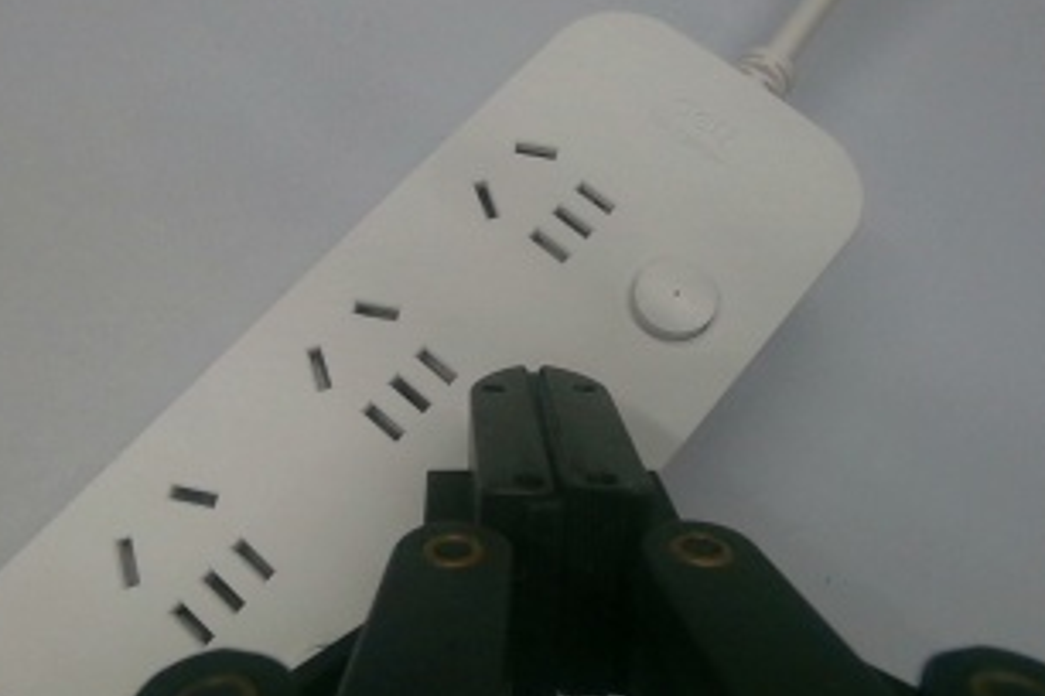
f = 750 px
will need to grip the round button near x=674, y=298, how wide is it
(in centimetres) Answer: 1.4 cm.
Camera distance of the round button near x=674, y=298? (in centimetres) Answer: 12.4 cm.
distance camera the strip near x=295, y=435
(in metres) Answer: 0.120 m.
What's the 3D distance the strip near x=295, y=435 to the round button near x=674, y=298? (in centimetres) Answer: 6.7 cm.
